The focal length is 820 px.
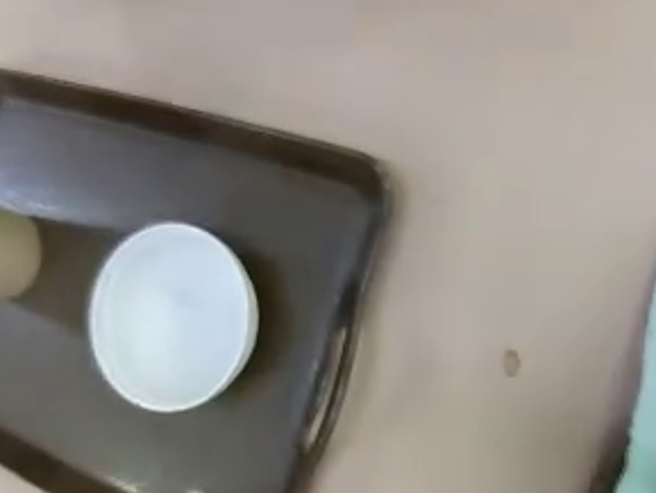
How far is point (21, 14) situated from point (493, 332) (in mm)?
485

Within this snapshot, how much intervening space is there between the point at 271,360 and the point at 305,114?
16.2cm

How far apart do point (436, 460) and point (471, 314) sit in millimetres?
90

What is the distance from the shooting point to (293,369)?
520 mm

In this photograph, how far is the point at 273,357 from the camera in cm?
52.6

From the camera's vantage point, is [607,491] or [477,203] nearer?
[607,491]

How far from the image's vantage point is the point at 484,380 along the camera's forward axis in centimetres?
47.5

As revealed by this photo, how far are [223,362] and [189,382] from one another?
25 millimetres

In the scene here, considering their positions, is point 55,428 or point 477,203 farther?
point 55,428

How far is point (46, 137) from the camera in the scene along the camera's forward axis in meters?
0.632

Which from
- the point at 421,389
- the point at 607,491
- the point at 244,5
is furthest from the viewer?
the point at 244,5

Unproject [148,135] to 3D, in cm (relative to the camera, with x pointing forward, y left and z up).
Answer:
(59.0, 13.1, 8.2)

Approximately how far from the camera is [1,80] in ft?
2.122

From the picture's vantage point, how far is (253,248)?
1.782ft

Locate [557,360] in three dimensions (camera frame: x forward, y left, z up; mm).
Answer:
(460, -132, -65)

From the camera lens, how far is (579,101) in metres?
0.477

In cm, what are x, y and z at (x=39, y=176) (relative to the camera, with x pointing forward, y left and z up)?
(62.8, 22.9, 5.8)

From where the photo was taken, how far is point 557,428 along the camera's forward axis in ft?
1.492

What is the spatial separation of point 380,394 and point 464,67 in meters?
0.211

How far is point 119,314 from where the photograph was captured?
52.5 cm

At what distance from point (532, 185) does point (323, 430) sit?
0.196m

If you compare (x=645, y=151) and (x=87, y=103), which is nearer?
(x=645, y=151)

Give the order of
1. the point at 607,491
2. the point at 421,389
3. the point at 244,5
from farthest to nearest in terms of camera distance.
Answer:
the point at 244,5, the point at 421,389, the point at 607,491
